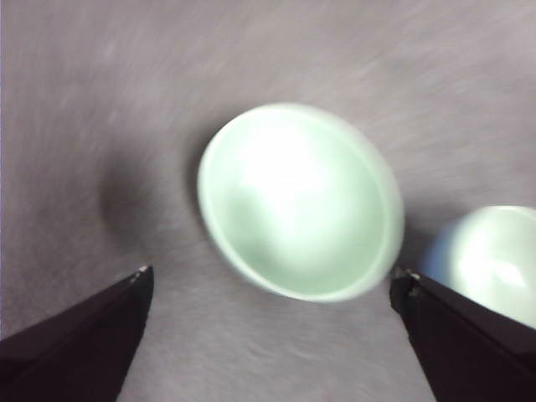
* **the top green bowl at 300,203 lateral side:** Right.
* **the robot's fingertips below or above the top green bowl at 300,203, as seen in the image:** Below.
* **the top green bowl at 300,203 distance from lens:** 12 inches.
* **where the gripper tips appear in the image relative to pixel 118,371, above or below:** Above.
